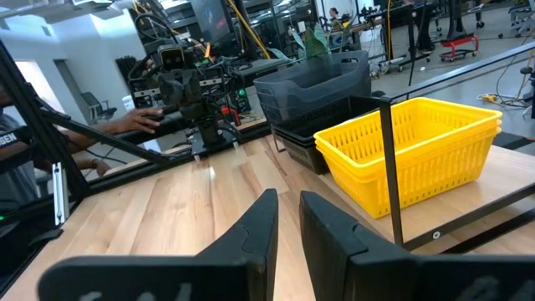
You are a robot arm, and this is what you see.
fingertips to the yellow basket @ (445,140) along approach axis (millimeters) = 174
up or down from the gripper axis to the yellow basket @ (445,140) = down
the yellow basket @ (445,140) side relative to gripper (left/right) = right
